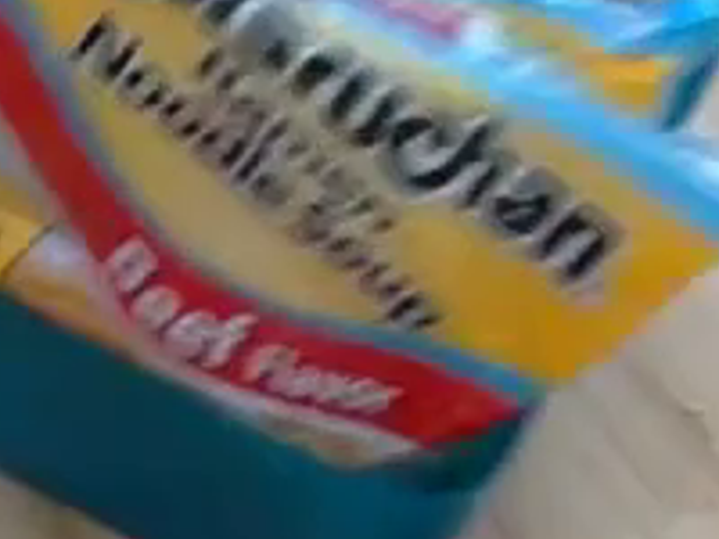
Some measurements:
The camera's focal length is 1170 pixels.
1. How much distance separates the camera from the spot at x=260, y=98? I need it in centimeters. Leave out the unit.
17.4
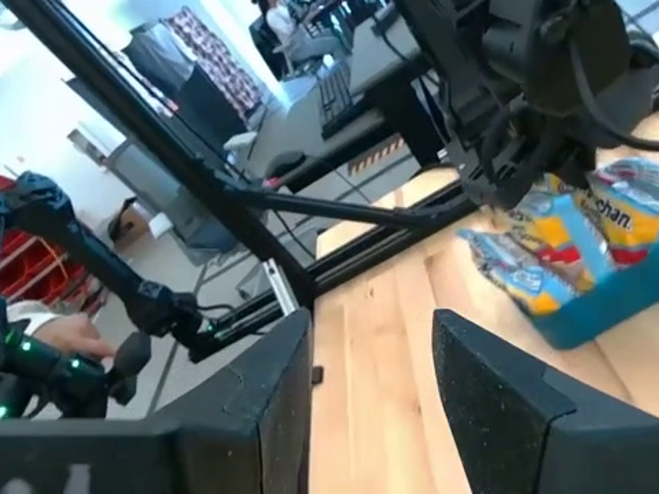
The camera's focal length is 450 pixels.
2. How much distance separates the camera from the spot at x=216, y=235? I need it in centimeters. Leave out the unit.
231.5
